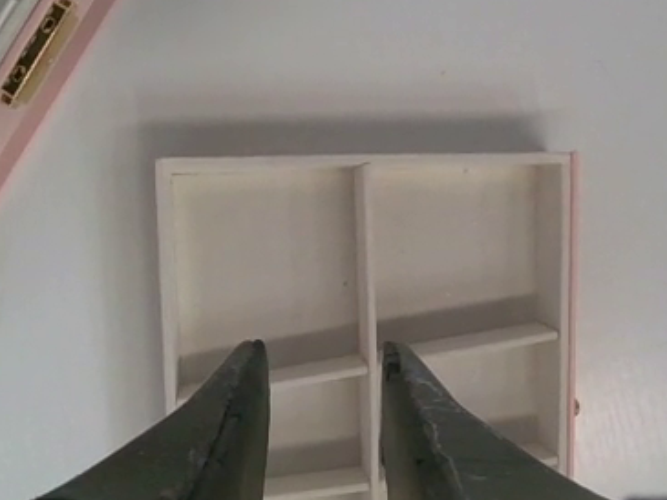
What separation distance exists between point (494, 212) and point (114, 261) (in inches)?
6.43

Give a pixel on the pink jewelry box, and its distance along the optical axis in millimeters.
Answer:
(10, 83), 244 millimeters

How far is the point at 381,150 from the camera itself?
33.8 centimetres

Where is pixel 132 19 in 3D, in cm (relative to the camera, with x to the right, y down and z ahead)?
(-8.2, -9.4, 32.1)

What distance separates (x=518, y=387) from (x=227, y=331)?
0.426 feet

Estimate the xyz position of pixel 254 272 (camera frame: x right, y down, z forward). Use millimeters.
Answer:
(-33, 10, 332)

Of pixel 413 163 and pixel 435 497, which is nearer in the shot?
pixel 435 497

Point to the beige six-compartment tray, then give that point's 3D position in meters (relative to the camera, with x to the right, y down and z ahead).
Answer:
[256,256], at (-0.032, 0.003, 0.331)

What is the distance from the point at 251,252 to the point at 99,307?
0.222 ft

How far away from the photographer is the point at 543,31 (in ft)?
1.125

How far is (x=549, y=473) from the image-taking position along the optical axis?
0.282 feet

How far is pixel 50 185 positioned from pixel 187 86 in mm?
69

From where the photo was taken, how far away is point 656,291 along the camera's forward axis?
1.178 feet

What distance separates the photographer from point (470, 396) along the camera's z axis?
0.346 metres

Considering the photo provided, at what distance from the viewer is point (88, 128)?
32.2 centimetres

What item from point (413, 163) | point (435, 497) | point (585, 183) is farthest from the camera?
point (585, 183)

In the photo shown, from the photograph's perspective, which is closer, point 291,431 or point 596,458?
point 291,431

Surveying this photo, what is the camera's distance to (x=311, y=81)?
332mm

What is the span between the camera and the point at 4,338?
0.324m
